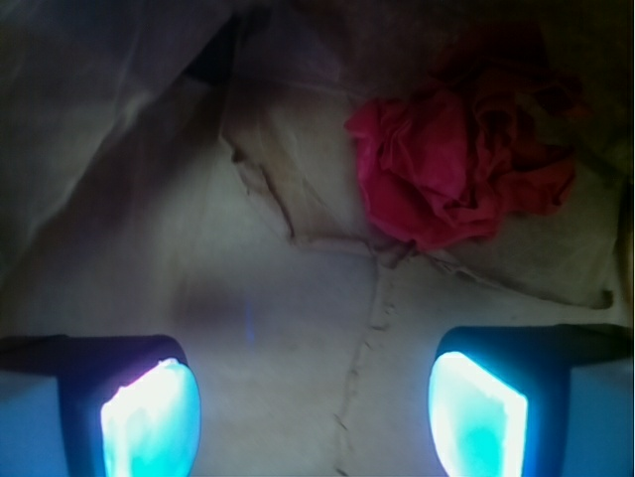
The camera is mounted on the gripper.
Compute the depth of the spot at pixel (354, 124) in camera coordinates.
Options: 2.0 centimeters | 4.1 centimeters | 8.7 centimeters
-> 8.7 centimeters
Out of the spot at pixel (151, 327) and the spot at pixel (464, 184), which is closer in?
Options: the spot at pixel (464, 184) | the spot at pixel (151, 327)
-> the spot at pixel (464, 184)
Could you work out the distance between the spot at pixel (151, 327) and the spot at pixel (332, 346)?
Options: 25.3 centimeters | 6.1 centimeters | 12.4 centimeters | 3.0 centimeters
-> 6.1 centimeters
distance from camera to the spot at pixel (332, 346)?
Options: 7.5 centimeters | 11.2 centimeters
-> 11.2 centimeters
